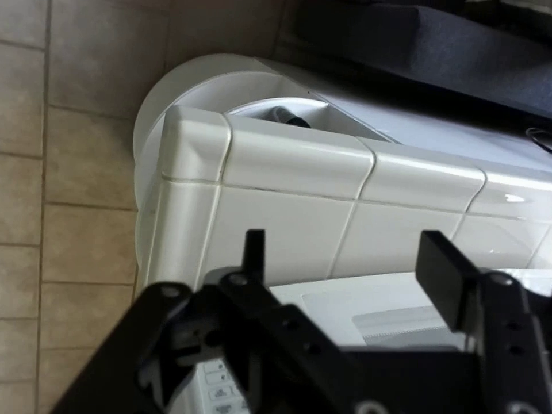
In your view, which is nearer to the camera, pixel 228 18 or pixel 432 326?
pixel 432 326

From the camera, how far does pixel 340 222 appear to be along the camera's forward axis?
457 mm

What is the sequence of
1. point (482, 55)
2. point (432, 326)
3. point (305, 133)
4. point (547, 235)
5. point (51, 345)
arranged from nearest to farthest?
point (305, 133)
point (432, 326)
point (547, 235)
point (482, 55)
point (51, 345)

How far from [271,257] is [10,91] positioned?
1011 millimetres

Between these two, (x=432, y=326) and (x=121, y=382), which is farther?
(x=432, y=326)

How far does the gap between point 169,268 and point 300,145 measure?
177 mm

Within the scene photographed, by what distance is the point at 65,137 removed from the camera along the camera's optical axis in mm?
1184

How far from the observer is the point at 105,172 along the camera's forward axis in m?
1.260

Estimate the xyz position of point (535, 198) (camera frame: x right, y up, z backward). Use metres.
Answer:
(0.316, 0.011, -0.524)

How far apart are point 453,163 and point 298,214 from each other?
0.188 meters

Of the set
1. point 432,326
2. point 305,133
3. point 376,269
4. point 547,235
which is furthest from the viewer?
point 547,235

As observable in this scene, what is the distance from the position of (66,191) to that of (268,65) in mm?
706

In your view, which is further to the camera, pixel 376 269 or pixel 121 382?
pixel 376 269

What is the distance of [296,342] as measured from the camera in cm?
8.9

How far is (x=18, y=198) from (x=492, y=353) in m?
1.384

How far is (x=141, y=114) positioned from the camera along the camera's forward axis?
1175 mm

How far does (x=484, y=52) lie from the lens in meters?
0.764

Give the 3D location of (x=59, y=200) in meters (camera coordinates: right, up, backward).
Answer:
(-0.654, 0.020, -1.255)

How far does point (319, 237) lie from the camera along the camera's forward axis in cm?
45.9

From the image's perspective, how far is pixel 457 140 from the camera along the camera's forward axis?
749 millimetres

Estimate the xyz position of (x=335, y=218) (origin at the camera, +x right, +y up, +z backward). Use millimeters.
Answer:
(63, -13, -453)

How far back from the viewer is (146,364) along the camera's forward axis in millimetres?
88

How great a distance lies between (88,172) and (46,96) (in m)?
0.239
